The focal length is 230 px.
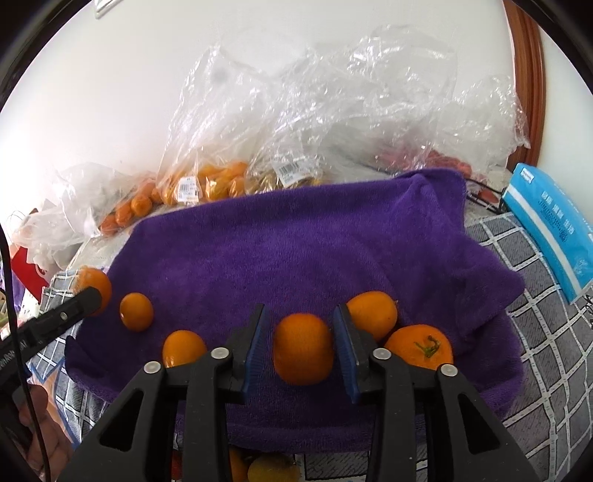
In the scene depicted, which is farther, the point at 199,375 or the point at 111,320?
the point at 111,320

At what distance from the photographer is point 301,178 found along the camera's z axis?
0.825ft

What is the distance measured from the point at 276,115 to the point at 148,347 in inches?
11.50

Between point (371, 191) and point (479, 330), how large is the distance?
0.157 meters

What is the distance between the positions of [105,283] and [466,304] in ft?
0.877

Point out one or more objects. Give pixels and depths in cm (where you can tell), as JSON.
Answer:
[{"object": "smaller oval fruit", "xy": [374, 315], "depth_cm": 11.9}, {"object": "stemmed mandarin", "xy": [420, 346], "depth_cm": 9.2}, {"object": "purple towel", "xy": [296, 237], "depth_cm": 21.2}, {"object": "clear plastic bags", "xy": [230, 148]}]

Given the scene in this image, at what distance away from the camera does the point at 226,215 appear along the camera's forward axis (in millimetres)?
227

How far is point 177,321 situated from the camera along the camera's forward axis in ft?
0.538

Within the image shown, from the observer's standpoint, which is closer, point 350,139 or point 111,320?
point 111,320

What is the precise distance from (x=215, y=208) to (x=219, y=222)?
0.015 meters

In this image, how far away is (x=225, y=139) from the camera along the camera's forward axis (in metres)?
0.277

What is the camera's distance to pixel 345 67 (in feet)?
0.524

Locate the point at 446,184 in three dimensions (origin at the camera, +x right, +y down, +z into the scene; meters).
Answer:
(0.151, -0.070, 0.194)

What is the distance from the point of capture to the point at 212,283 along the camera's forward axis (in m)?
0.189

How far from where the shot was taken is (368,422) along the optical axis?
0.098 metres

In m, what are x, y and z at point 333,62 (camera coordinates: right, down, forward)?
(0.031, -0.178, 0.158)

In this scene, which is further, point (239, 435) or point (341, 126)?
point (341, 126)

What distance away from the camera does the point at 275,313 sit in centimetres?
16.0
